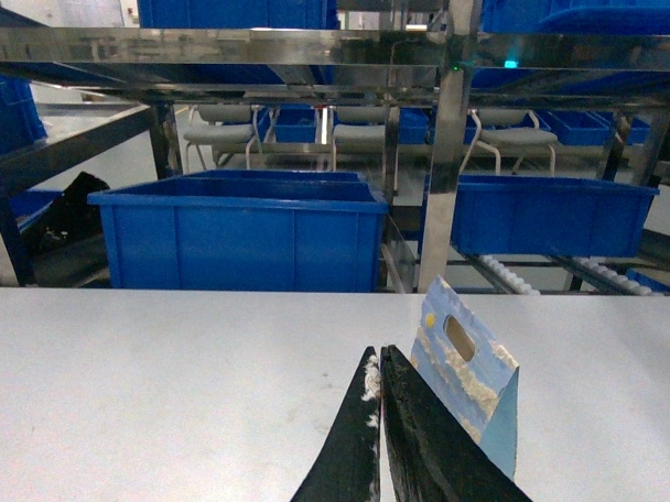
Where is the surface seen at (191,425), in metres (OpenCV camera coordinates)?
(-0.141, 0.172, 0.433)

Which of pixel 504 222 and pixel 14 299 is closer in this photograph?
pixel 14 299

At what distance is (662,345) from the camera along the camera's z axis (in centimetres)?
55.1

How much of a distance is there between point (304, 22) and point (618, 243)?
875 mm

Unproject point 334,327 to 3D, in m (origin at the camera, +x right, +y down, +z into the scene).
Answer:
(-0.001, 0.101, 0.586)

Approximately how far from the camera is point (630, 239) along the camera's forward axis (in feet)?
3.46

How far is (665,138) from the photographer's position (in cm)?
116.4

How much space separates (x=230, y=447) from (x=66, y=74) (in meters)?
0.63

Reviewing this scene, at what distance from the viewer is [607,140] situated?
124.0 centimetres

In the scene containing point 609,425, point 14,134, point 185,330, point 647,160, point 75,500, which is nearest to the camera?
point 75,500

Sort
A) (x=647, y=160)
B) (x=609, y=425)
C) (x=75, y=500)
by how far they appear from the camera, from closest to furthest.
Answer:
(x=75, y=500) → (x=609, y=425) → (x=647, y=160)

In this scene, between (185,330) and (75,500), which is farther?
(185,330)

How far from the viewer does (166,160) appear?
1317mm

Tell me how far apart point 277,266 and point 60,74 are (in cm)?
45.1

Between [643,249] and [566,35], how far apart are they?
32.21 inches

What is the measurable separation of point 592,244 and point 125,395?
104.3 cm

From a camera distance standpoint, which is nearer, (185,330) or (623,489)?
(623,489)

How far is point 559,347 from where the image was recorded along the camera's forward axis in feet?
1.80

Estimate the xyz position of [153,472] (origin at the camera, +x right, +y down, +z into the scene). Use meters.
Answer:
(-0.159, 0.196, 0.385)

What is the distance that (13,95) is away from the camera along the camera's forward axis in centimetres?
87.8

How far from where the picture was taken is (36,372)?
50.0cm

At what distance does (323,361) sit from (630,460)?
319 millimetres

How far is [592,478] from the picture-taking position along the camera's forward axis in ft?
1.25
